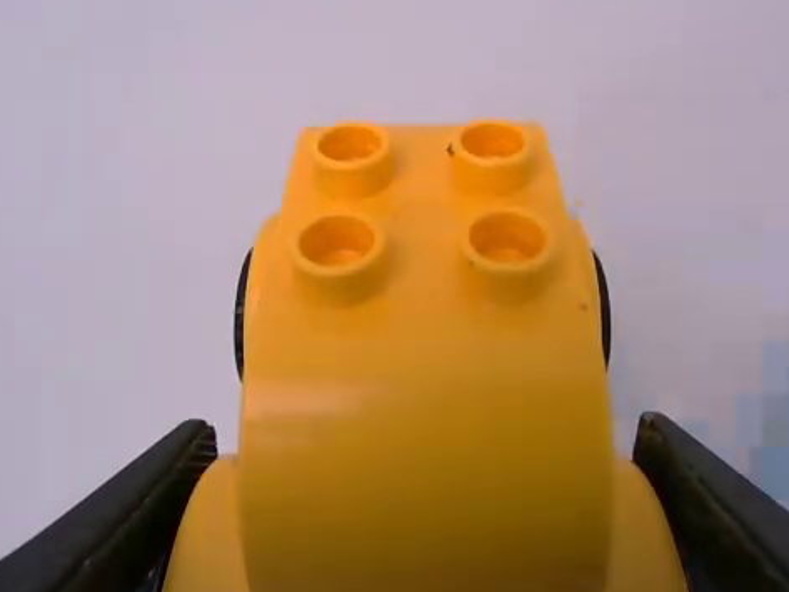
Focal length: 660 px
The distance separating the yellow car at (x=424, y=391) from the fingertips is 0.036 m.
